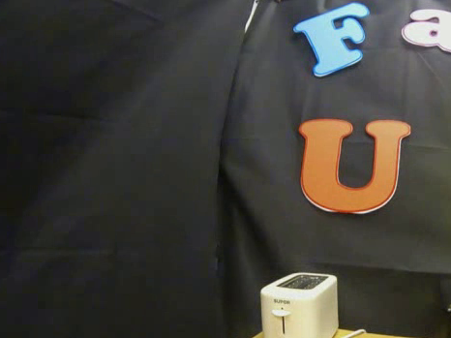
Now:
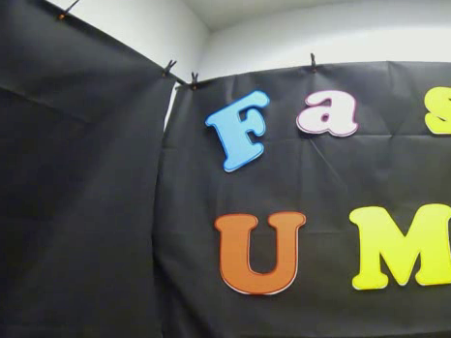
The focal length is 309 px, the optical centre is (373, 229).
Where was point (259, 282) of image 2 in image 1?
[349, 198]
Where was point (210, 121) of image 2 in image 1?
[299, 28]
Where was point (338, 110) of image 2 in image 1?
[447, 29]
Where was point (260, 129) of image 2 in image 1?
[359, 37]
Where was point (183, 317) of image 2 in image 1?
[246, 238]
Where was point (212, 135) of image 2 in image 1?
[301, 40]
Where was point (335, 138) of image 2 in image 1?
[445, 54]
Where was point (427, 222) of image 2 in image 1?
out of view
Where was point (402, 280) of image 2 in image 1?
out of view
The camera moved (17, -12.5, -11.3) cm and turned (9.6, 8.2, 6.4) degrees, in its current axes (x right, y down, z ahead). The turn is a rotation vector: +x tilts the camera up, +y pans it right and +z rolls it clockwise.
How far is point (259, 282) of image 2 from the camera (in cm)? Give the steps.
Same point in image 1: (349, 198)
Lens distortion: too large to triangulate
Estimated depth ≈ 90.1 cm
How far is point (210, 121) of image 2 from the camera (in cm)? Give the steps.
Same point in image 1: (299, 28)
Lens distortion: too large to triangulate
Estimated depth ≈ 99.5 cm
